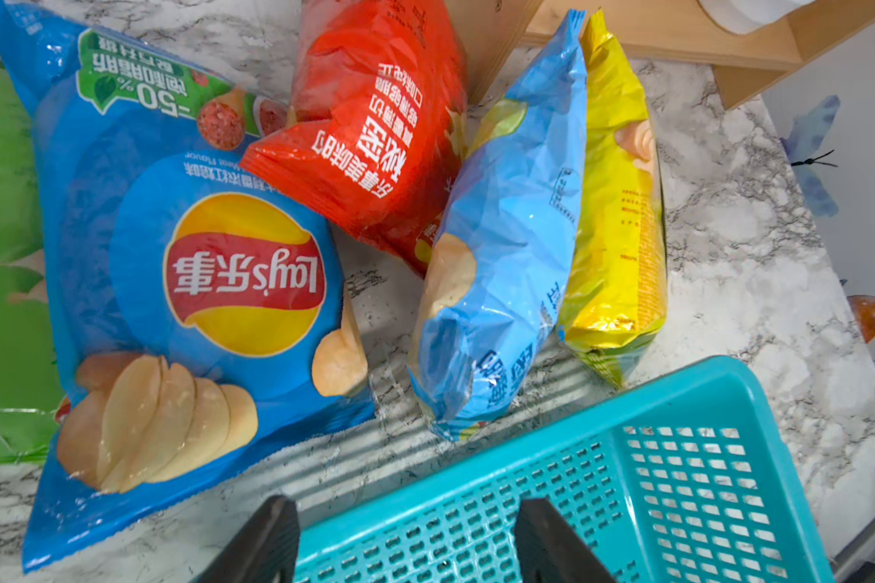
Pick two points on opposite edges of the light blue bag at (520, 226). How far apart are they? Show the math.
Actual size ≈ 6.6 cm
Edges: (447, 207), (575, 241)
Size in pixels = √((575 − 447)² + (241 − 207)²) = 132 px
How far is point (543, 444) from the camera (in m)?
0.191
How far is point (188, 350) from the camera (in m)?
0.161
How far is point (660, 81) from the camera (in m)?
0.433
